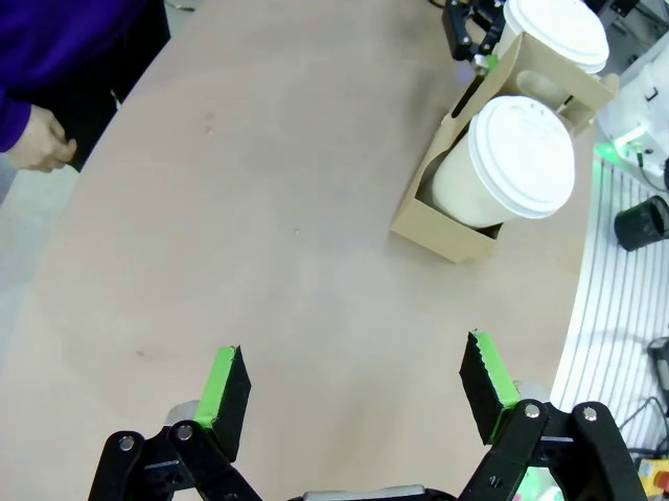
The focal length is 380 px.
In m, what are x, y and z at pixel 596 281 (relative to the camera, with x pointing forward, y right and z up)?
(0.560, 0.465, -0.045)

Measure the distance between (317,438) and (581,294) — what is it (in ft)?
1.64

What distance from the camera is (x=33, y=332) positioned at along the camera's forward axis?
13.26 inches

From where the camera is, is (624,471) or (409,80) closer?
(624,471)

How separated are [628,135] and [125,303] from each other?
91.1 cm

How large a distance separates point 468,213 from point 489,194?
0.05 meters

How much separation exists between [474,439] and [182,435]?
0.35 meters

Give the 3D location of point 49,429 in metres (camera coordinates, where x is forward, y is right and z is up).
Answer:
(0.314, -0.328, -0.200)

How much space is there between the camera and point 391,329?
372mm

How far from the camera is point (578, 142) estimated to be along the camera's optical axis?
1.474 ft

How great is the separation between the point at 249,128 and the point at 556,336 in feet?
1.41

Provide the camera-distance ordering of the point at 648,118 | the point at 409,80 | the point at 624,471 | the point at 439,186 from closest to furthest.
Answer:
the point at 624,471
the point at 439,186
the point at 409,80
the point at 648,118

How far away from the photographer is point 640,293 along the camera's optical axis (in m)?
0.57

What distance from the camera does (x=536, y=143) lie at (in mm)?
228

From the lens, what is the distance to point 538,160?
0.23m

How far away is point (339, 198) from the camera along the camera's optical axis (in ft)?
1.31

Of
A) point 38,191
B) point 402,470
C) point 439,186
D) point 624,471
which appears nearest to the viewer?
point 624,471

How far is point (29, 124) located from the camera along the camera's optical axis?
33.3cm

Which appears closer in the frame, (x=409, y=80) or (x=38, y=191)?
(x=409, y=80)

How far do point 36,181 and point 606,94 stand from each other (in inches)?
70.33

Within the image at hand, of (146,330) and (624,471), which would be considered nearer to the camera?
(624,471)

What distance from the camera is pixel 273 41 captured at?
1.446 ft

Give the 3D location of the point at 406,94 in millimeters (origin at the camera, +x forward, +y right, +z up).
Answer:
(436, 89, 201)
